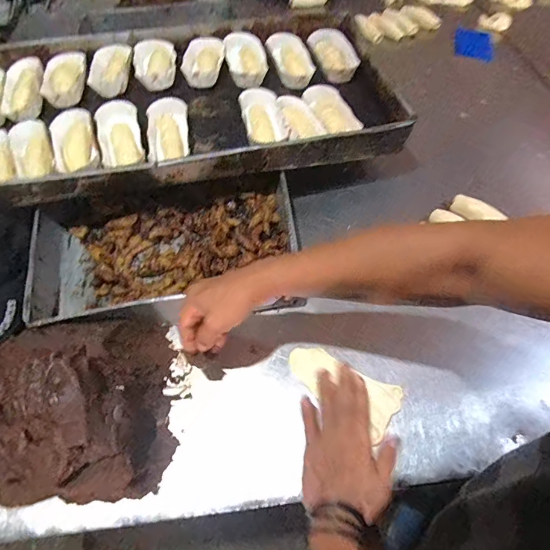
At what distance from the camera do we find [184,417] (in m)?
0.48

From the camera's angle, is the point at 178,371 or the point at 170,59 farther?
the point at 170,59

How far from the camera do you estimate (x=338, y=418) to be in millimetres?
433

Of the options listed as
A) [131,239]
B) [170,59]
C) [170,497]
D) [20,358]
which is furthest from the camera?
[170,59]

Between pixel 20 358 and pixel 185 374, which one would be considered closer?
pixel 20 358

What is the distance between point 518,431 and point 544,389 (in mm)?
65

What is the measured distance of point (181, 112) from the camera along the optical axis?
0.62 meters

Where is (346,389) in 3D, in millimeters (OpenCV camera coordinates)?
(82, 132, 440)

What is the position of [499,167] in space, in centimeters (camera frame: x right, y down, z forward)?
(47.4, -22.8, 80.8)

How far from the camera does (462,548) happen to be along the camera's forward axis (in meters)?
0.29

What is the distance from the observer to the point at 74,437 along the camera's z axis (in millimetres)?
368

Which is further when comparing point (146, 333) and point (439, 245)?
point (146, 333)

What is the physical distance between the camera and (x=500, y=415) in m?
0.48

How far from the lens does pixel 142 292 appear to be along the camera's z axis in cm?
54.6

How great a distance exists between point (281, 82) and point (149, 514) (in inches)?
28.39

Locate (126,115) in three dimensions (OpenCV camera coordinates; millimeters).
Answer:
(-241, -259, 619)

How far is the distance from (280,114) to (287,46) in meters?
0.22

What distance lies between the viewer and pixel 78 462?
0.38m

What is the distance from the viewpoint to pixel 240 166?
570mm

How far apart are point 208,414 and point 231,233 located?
0.27 m

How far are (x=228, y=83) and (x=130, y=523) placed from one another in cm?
69.5

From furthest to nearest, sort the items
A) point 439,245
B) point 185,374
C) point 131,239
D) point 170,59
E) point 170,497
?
point 170,59 > point 131,239 > point 185,374 > point 170,497 > point 439,245

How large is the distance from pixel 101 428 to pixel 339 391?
256mm
